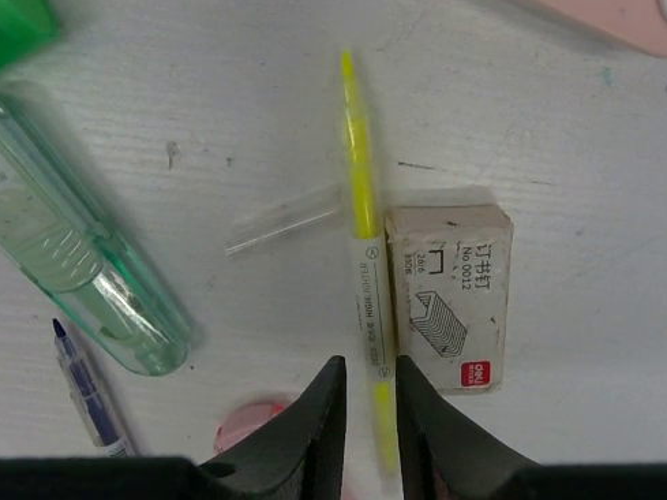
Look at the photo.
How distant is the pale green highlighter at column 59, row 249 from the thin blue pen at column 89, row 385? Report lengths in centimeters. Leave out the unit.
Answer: 5.1
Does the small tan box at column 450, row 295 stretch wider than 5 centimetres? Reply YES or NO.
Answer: NO
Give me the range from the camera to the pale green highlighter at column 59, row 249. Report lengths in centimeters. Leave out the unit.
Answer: 13.5
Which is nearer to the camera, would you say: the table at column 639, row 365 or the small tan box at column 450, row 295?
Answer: small tan box
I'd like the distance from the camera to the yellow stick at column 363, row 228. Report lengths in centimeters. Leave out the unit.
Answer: 14.2
